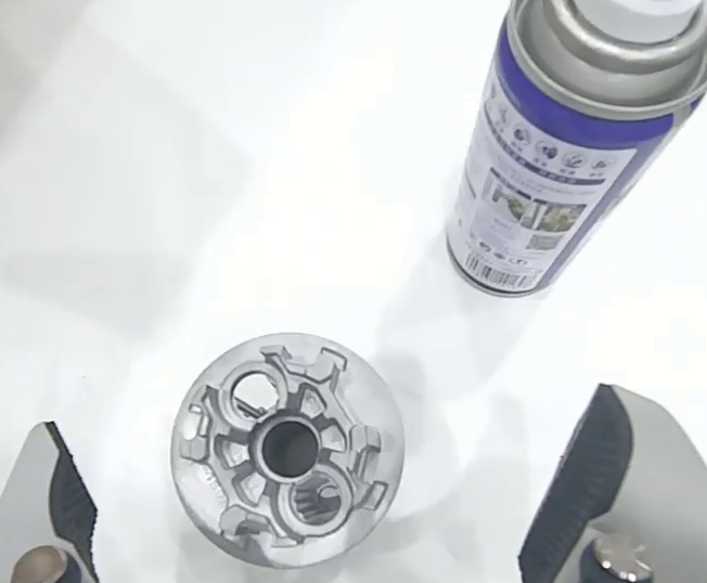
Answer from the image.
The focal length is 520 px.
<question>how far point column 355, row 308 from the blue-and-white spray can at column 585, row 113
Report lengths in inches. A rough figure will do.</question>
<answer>4</answer>
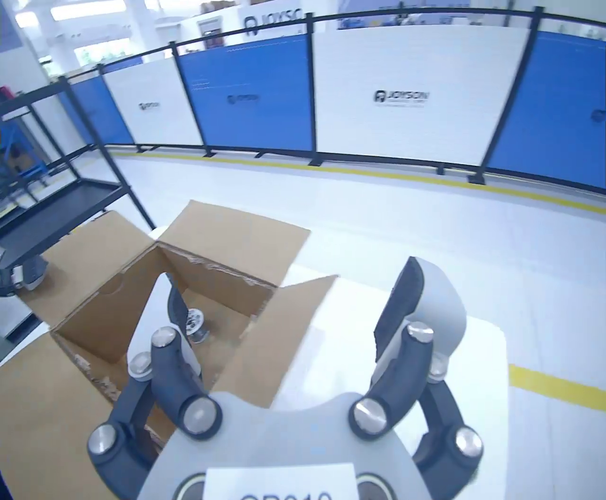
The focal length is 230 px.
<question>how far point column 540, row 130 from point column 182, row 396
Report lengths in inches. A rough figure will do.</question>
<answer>96</answer>
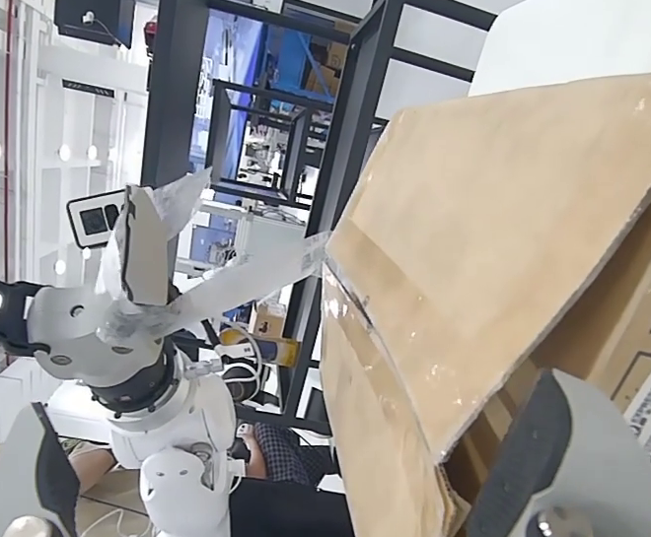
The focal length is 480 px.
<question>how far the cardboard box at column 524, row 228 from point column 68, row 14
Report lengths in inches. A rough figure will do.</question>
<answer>174</answer>
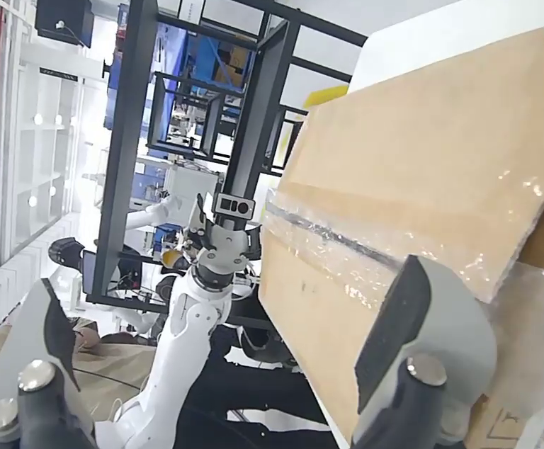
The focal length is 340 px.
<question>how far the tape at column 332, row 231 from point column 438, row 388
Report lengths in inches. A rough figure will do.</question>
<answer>8</answer>
